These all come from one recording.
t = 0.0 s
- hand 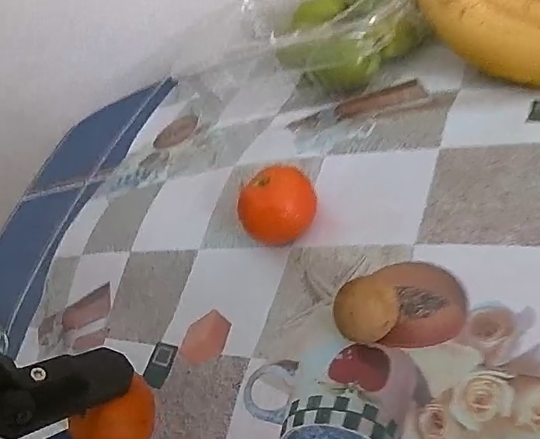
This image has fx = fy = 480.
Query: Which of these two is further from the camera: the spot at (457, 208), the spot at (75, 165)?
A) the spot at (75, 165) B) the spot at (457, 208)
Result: A
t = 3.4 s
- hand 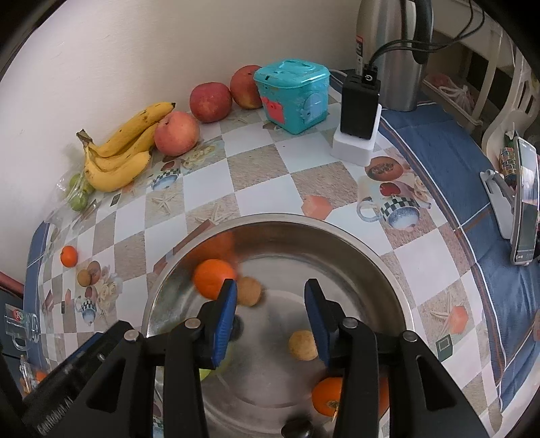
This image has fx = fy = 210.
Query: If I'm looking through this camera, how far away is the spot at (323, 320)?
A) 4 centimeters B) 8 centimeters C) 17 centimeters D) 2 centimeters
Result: B
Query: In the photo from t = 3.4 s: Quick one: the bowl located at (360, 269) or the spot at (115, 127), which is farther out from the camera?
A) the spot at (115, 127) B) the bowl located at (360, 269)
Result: A
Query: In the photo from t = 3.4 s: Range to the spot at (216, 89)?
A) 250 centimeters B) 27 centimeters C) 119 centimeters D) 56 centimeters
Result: B
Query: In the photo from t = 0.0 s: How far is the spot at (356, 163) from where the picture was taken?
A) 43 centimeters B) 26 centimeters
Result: B
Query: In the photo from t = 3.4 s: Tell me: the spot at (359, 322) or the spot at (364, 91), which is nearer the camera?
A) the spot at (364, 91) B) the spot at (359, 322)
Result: B
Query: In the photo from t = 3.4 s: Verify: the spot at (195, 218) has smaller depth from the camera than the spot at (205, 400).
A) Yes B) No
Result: B
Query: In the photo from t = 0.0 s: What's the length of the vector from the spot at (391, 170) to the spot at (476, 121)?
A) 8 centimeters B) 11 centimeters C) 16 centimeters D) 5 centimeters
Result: D
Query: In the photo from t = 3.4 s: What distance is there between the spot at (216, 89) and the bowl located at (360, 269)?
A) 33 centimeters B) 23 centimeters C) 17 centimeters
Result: A
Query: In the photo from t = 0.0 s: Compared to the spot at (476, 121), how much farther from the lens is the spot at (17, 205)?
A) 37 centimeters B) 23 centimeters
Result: A
